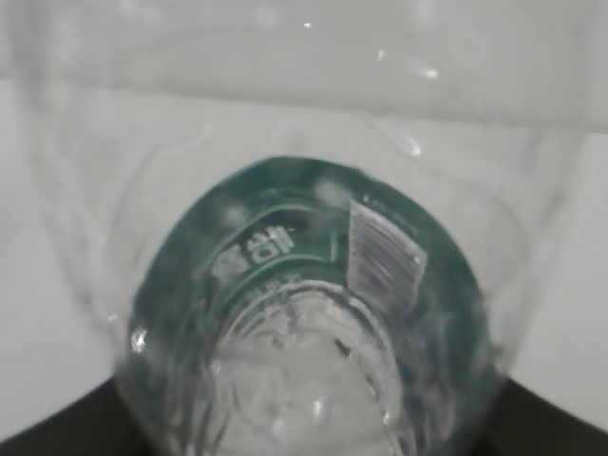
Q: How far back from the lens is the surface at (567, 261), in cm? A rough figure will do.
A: Somewhere near 32cm.
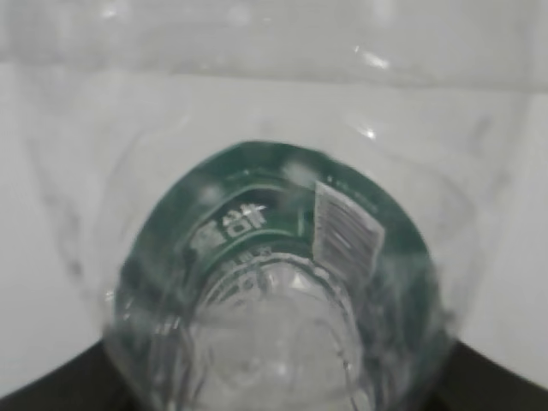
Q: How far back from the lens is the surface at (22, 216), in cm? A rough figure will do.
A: Somewhere near 27cm.
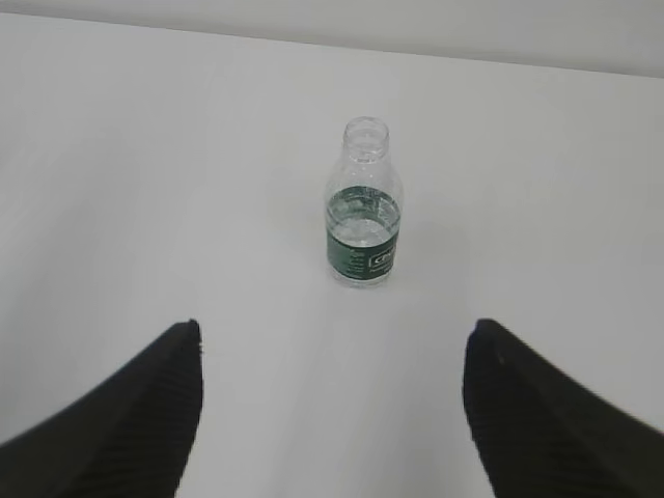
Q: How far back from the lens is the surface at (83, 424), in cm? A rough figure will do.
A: Somewhere near 8cm.
